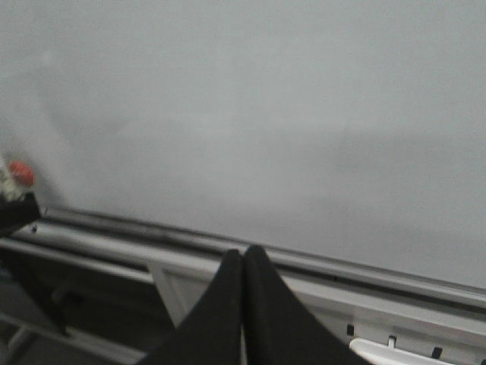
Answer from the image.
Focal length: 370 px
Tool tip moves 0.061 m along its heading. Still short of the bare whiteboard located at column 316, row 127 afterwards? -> Yes.
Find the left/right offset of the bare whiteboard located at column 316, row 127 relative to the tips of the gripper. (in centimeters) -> right by 4.7
